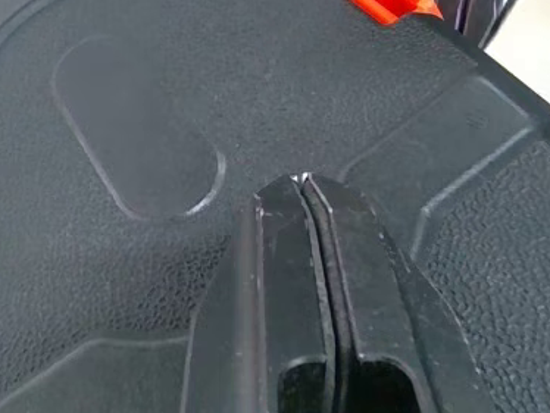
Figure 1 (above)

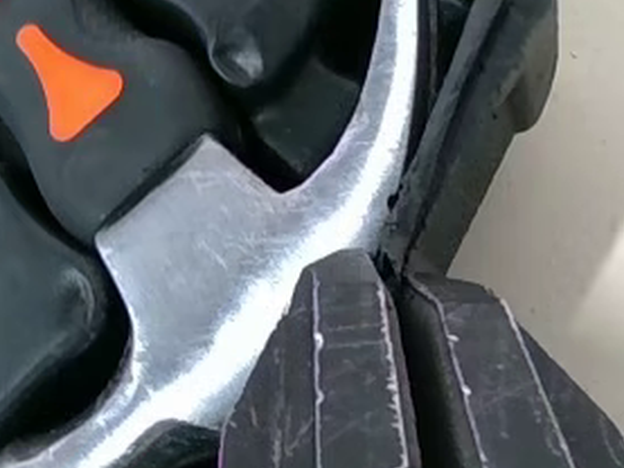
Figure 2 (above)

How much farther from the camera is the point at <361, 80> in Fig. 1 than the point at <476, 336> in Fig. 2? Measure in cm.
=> 4.7 centimeters
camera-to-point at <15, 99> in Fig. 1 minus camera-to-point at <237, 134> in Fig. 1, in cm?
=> about 2.4 centimeters
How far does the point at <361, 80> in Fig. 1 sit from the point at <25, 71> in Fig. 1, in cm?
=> about 9.2 centimeters
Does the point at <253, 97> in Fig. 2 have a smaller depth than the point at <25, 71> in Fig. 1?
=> yep
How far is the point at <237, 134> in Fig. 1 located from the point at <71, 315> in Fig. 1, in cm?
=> about 5.0 centimeters
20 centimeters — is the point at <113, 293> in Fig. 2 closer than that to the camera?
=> yep
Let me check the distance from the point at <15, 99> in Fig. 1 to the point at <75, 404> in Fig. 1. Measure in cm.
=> about 8.6 centimeters
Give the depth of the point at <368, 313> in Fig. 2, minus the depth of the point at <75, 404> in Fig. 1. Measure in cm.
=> -2.2 centimeters
